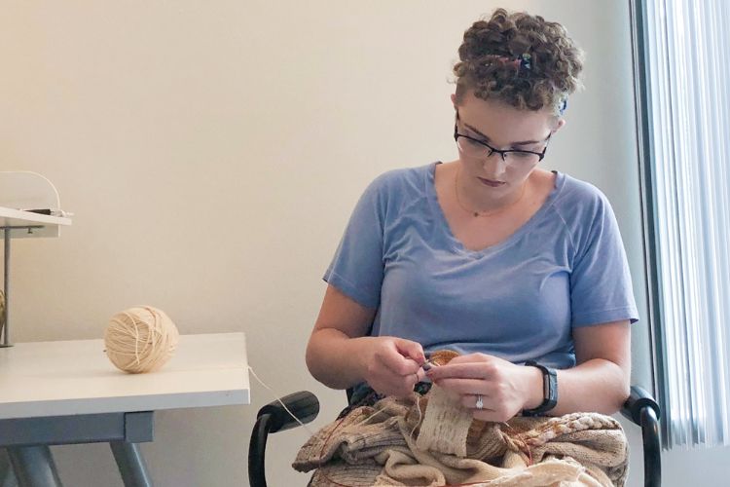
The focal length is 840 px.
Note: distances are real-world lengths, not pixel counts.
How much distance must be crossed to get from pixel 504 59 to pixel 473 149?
14 cm

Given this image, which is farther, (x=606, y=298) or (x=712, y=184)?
(x=712, y=184)

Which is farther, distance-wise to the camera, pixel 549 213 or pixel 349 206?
pixel 349 206

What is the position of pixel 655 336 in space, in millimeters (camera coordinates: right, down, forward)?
(623, 199, 1797)

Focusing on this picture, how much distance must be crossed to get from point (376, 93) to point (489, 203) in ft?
1.92

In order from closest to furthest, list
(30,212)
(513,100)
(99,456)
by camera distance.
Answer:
1. (513,100)
2. (30,212)
3. (99,456)

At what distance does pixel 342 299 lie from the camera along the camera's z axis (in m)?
1.41

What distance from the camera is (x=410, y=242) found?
1.37 meters

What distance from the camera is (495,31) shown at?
4.03 ft

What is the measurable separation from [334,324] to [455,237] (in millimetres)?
252

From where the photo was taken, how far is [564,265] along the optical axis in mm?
1324

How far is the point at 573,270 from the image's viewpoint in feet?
4.42

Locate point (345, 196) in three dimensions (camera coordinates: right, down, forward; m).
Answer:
(-0.04, -0.10, 1.86)

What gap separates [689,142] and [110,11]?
124cm

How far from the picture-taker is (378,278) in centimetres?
142

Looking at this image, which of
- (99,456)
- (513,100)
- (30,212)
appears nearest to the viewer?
(513,100)

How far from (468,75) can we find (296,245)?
2.38 feet

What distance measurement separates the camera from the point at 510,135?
1.22m

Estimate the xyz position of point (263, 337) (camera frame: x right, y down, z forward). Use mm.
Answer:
(-224, 207, 1846)

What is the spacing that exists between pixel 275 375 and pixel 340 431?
0.70 m

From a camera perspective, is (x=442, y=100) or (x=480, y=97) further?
(x=442, y=100)

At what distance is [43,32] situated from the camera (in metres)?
1.79

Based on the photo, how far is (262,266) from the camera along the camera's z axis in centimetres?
184
